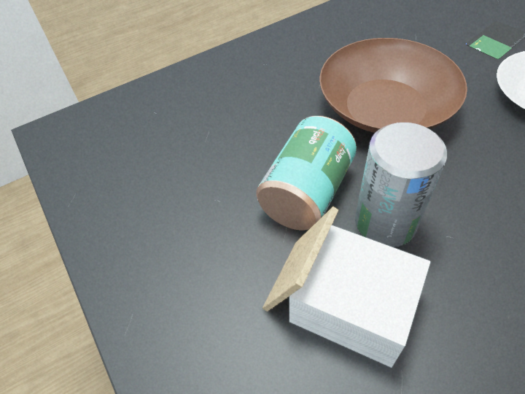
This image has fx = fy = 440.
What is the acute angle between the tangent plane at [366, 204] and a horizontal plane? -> Approximately 90°
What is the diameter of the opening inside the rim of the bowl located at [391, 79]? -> Approximately 0.18 m
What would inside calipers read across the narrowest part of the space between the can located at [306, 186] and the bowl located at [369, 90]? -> Approximately 0.03 m
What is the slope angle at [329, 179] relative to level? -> Approximately 55°
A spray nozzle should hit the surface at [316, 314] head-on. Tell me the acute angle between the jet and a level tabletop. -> Approximately 0°
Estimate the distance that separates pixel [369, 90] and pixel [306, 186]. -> Approximately 0.25 m
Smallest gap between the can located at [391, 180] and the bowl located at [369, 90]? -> Approximately 0.06 m
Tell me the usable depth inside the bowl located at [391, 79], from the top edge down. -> Approximately 0.04 m
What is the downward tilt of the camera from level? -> Approximately 53°
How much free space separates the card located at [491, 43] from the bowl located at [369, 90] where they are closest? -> Approximately 0.11 m
